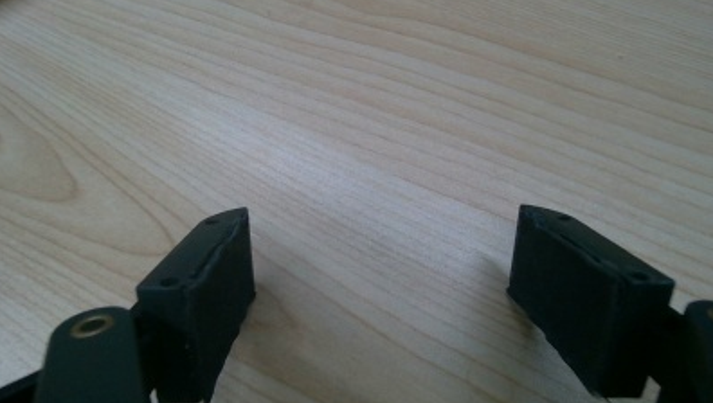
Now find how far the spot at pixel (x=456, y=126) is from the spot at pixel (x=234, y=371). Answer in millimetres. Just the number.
101
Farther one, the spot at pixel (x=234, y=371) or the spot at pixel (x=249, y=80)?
spot at pixel (x=249, y=80)
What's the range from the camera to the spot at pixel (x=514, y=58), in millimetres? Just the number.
153
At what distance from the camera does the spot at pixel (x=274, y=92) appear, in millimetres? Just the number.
142
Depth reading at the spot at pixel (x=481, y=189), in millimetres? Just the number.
122
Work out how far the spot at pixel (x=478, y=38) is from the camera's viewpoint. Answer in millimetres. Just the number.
158
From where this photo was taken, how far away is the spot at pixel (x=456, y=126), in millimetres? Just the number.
135
